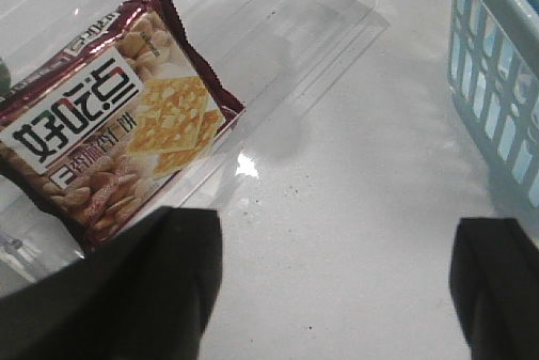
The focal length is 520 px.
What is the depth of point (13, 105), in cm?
29.0
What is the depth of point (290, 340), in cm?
34.0
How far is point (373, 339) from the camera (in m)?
0.339
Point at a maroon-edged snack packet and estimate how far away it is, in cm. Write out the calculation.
Position in the image: (126, 106)
Endpoints: (25, 191), (199, 55)
Size in the image = √((199 - 25)² + (191 - 55)²) = 221 px
Real size ≈ 13.6 cm
Depth = focal length · real size / size in the image = 520 · 13.6 / 221 = 32.0 cm
